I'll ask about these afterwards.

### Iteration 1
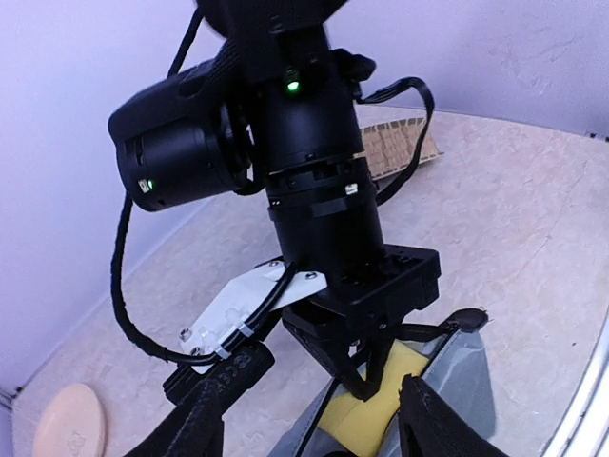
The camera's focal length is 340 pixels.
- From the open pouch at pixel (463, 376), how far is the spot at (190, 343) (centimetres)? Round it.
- Straight line: 16 centimeters.
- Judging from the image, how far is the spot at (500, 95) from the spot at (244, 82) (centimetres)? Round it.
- I get 61 centimeters.

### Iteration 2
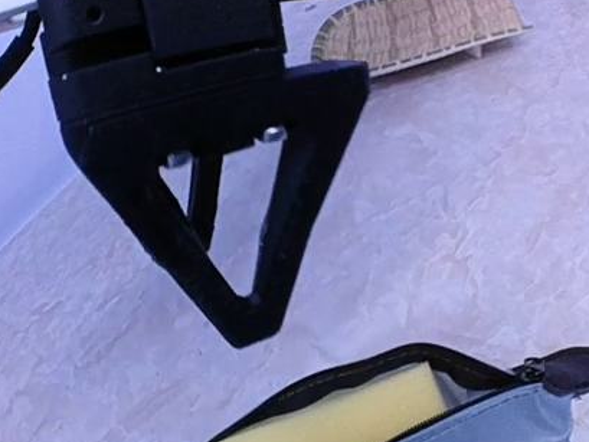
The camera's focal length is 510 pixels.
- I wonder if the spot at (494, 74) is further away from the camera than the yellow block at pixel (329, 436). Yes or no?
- yes

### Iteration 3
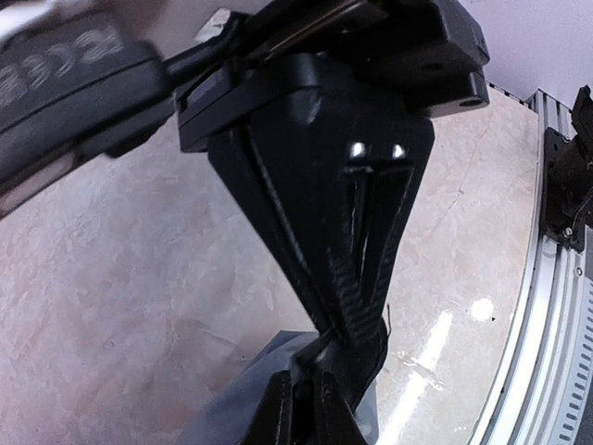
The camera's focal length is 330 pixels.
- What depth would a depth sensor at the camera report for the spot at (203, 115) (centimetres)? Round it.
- 10 centimeters, roughly.
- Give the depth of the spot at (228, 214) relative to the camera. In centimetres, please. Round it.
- About 30 centimeters.
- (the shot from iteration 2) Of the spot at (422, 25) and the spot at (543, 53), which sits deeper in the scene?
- I'd go with the spot at (422, 25).
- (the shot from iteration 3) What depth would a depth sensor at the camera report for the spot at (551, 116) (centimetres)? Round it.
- Roughly 40 centimeters.
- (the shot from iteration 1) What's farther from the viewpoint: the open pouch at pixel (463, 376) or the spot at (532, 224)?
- My answer is the spot at (532, 224).
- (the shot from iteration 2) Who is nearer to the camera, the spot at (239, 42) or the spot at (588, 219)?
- Pretty sure it's the spot at (239, 42).
